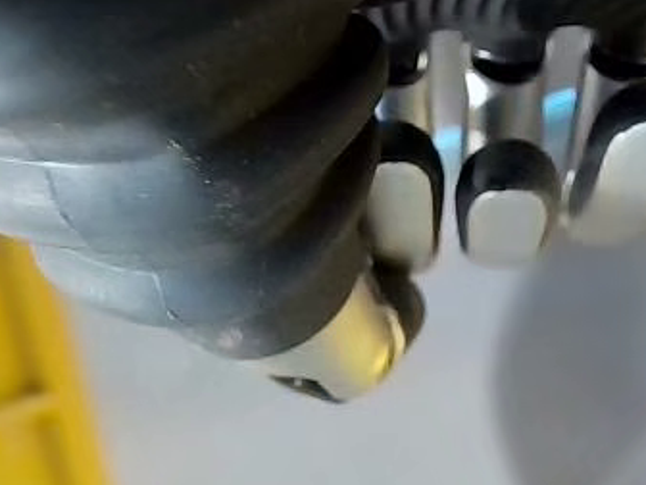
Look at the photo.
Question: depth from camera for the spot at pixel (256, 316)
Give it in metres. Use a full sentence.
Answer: Measured from the camera, the spot at pixel (256, 316) is 0.068 m away.

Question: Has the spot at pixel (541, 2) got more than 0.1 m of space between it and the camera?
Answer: No.

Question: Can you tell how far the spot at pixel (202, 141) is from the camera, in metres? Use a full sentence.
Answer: The picture puts the spot at pixel (202, 141) at a depth of 0.050 m.

